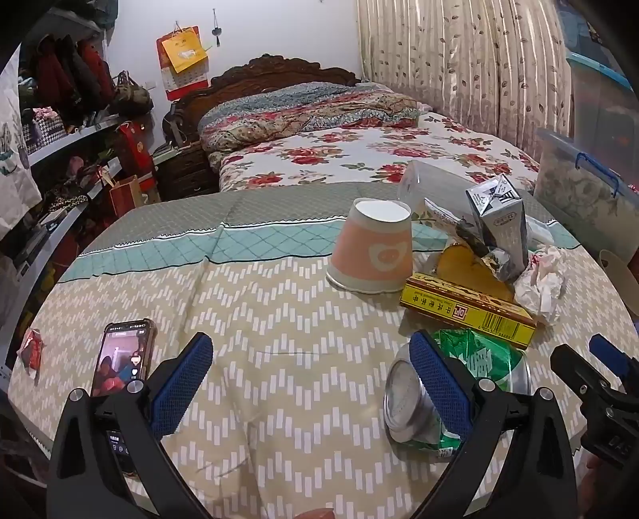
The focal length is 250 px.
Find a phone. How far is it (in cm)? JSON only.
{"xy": [123, 359], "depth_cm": 17.7}
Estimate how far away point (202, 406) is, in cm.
16.0
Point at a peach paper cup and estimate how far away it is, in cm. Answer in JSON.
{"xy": [371, 248], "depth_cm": 20.4}
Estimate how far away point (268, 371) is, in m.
0.184
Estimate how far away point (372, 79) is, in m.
1.739
